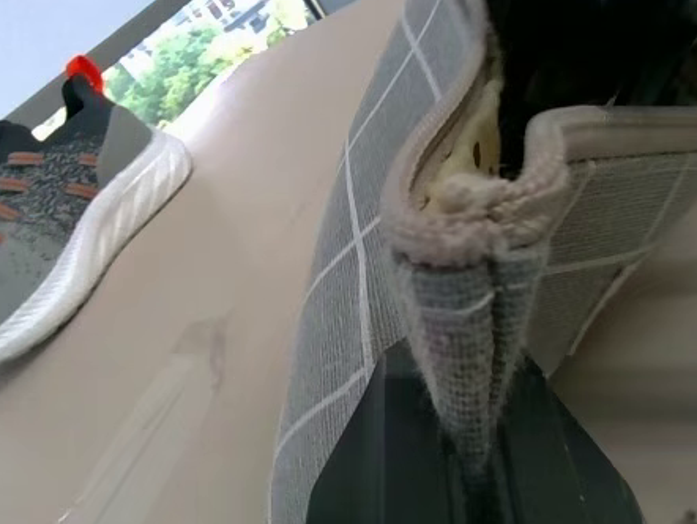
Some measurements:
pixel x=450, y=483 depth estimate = 6 centimetres
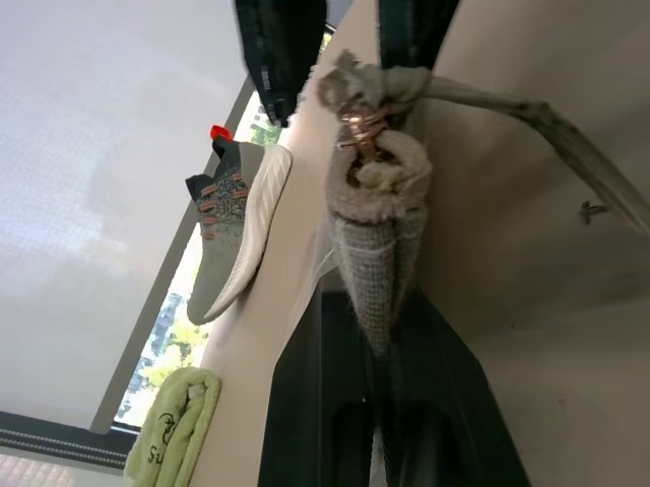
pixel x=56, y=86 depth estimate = 65 centimetres
